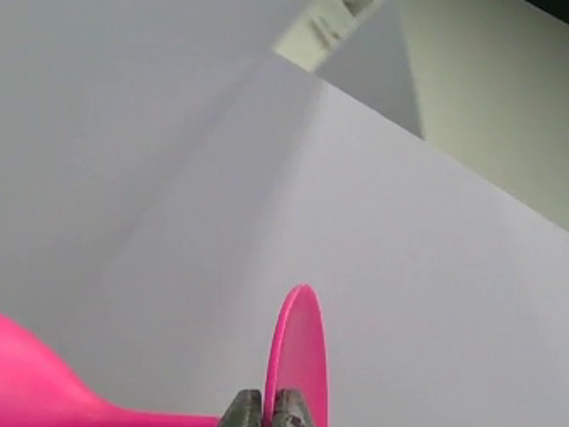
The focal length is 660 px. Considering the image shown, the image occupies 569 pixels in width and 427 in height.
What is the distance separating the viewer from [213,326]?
94.8cm

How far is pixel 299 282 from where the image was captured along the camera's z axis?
0.931m

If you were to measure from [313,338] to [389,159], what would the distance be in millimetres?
792

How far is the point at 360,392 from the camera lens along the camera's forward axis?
87.0 cm

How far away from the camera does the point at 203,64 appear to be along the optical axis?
0.933 meters

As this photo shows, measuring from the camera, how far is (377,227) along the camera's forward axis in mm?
922

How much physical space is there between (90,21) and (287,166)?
1.161 ft

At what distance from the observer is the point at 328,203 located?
3.118ft

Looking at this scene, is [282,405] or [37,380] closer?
[282,405]

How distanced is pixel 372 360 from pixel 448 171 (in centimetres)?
28.2

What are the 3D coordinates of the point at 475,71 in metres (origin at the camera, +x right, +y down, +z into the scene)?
(0.696, -0.510, 2.440)

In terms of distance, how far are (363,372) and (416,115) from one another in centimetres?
85.6

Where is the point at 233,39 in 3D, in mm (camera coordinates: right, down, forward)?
(-70, -240, 956)

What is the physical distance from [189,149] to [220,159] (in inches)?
1.90

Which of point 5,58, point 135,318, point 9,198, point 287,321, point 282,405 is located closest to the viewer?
point 282,405

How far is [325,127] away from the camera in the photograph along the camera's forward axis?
98.3 centimetres

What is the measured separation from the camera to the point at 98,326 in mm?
995

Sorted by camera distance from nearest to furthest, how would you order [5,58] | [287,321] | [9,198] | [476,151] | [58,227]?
[287,321] < [5,58] < [9,198] < [58,227] < [476,151]

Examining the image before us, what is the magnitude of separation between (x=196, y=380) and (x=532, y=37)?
202.0 centimetres

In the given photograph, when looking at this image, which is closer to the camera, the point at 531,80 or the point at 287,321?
the point at 287,321

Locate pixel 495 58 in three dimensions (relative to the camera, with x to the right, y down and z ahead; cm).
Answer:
(76.9, -55.9, 243.9)

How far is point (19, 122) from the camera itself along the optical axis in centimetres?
72.5

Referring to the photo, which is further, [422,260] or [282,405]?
[422,260]
